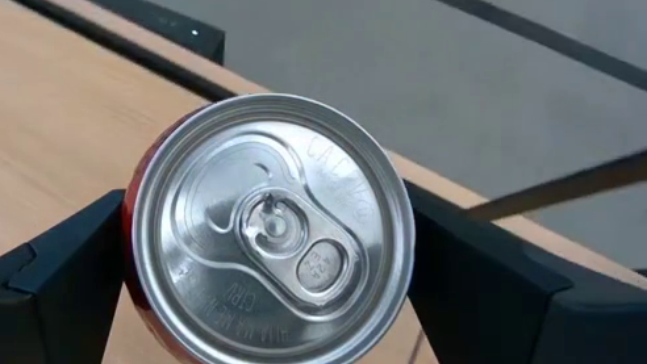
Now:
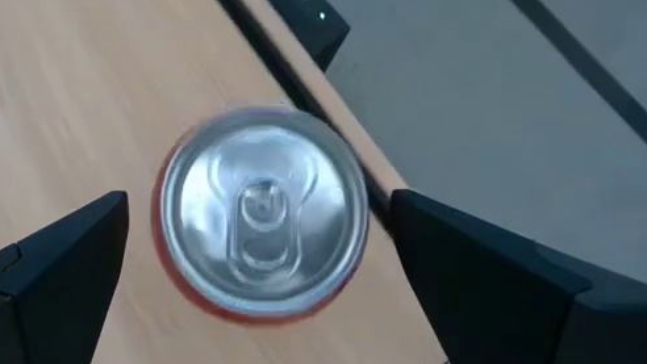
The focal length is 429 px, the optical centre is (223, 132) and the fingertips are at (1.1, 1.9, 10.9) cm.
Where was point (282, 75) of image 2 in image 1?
[188, 83]
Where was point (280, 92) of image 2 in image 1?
[197, 97]
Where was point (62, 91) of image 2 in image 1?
out of view
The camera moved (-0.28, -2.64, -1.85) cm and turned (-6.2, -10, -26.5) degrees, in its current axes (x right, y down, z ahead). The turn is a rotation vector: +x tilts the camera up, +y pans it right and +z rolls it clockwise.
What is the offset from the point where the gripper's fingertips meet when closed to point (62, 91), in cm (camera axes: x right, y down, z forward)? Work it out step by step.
Same point in image 1: out of view, so can't triangulate
Depth by eye ~ 25.1 cm
Right of the camera = (x - centre x) * depth / focal length = (62 - 223) * 25.1 / 429 = -9.4 cm
Down from the camera = (y - centre y) * depth / focal length = (91 - 132) * 25.1 / 429 = -2.4 cm
From the fingertips = (right, down, depth) - fingertips = (-9.4, -2.4, 25.1) - (1.1, 1.9, 10.9) = (-10.5, -4.3, 14.2) cm
Between the fingers? no
